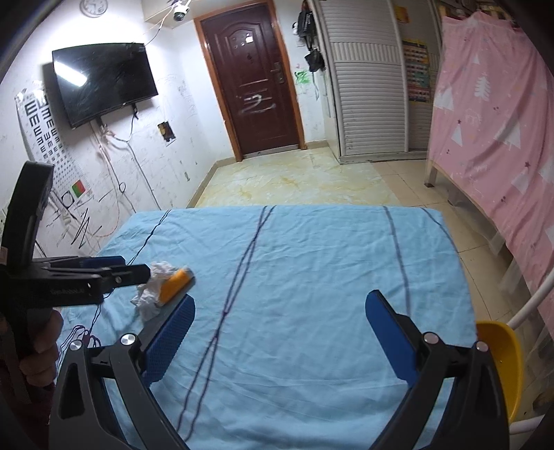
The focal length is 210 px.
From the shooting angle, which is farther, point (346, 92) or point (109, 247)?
point (346, 92)

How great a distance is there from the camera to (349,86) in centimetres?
145.0

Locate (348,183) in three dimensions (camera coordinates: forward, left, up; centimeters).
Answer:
(170.8, -60.4, 45.5)

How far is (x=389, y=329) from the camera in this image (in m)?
0.080

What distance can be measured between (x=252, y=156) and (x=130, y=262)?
2.546 meters

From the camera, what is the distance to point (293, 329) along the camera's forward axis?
0.167m

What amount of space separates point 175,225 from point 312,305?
26.0 centimetres

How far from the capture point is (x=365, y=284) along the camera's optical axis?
0.600 ft

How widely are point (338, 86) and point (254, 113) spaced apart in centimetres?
111.7

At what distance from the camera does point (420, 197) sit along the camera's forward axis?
1.393 metres

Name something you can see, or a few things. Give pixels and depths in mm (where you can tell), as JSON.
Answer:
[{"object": "pink curtain", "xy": [495, 114]}, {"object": "tissue", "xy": [152, 291], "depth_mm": 201}, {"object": "dark red door", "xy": [253, 80], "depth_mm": 1935}, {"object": "wall-mounted TV", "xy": [104, 80]}, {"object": "tiled floor", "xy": [294, 180], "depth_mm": 1914}, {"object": "white chair", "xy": [530, 305]}]

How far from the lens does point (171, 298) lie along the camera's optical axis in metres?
0.211

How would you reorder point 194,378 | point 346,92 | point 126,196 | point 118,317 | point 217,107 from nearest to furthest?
point 194,378
point 118,317
point 126,196
point 346,92
point 217,107

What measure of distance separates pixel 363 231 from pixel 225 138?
2.595m

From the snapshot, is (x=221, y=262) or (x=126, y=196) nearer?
(x=221, y=262)

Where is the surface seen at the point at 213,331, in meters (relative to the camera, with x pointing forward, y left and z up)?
(0.177, 0.060, -0.088)

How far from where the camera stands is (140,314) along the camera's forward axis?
20.2cm

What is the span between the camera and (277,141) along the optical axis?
2.453m
